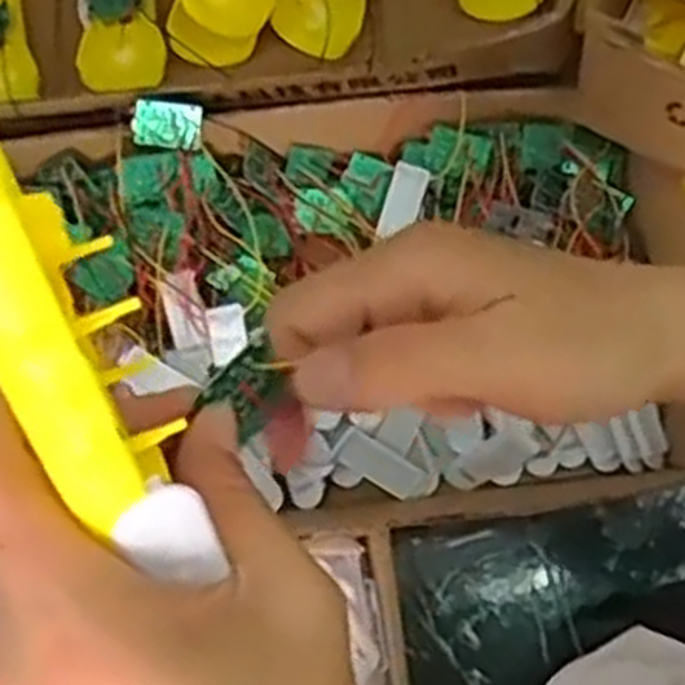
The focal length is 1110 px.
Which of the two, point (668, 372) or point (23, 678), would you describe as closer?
point (23, 678)

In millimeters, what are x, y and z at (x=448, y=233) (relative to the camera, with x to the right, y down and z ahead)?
(31, -32, 325)

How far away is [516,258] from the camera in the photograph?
315 mm

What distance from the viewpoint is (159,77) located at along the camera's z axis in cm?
63.7

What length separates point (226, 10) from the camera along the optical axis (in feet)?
2.042

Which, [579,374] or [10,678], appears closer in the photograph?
[10,678]

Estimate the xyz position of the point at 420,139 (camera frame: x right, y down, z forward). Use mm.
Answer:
(45, -117, 636)

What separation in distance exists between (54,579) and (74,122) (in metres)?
0.429

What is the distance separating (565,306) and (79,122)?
384mm

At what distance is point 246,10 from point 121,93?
3.40 inches

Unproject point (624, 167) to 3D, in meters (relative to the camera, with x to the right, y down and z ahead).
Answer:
(0.162, -0.101, 0.635)

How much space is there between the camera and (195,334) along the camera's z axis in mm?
609

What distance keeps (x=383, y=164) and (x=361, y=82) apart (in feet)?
0.192

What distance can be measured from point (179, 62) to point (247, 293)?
0.144m

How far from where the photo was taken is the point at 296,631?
254 millimetres

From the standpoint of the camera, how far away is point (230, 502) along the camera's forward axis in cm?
26.9

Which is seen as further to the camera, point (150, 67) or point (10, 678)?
point (150, 67)

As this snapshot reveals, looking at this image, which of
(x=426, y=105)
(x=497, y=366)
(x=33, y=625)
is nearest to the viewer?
(x=33, y=625)

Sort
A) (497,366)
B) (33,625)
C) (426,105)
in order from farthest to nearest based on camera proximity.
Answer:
(426,105)
(497,366)
(33,625)

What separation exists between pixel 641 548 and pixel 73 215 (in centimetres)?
37.1

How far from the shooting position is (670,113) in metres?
0.553

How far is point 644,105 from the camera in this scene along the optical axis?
558 mm

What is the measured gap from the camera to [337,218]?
2.097 ft
